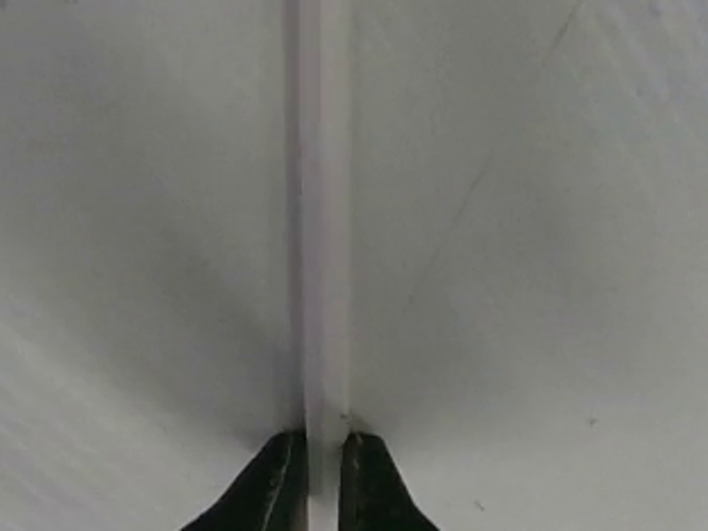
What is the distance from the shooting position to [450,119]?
0.372 ft

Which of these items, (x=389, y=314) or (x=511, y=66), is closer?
(x=511, y=66)

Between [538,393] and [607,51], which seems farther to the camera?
[538,393]

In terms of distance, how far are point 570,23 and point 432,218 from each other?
0.03 m

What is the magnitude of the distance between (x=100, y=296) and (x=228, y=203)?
0.080 feet

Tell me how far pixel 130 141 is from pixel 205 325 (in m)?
0.03

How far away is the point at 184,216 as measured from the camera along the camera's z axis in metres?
0.12

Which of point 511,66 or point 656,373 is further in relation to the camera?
point 656,373

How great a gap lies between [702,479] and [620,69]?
8.1 centimetres

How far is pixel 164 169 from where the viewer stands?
116mm

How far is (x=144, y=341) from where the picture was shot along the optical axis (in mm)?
131

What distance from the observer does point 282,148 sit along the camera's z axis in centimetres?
11.5

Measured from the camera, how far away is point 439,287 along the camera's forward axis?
0.13 m

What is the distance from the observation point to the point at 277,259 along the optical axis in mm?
124

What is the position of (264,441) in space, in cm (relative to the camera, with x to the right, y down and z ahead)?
(-1.5, 2.9, 14.4)

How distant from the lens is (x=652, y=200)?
121 mm

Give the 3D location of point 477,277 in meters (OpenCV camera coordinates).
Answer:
(0.018, 0.002, 0.127)

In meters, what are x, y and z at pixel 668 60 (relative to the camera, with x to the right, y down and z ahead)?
(0.038, -0.025, 0.110)

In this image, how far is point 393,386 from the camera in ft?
0.45

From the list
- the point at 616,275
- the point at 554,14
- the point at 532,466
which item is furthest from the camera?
the point at 532,466

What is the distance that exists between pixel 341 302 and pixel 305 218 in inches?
0.59

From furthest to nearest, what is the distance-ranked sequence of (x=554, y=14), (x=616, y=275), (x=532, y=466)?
(x=532, y=466) > (x=616, y=275) > (x=554, y=14)

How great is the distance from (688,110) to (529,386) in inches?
1.91
